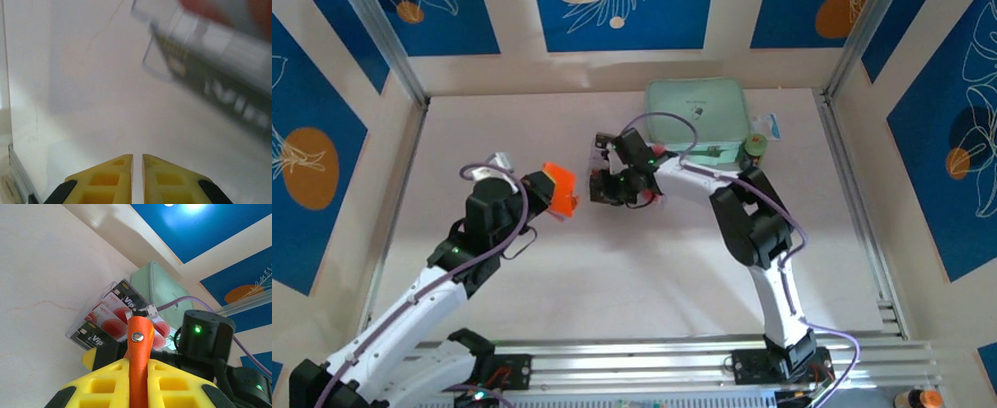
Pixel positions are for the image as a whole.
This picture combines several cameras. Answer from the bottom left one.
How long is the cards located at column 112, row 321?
Around 8.1 cm.

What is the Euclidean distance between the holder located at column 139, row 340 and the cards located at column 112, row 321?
Around 24.4 cm.

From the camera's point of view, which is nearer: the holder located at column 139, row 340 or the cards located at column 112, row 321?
The holder.

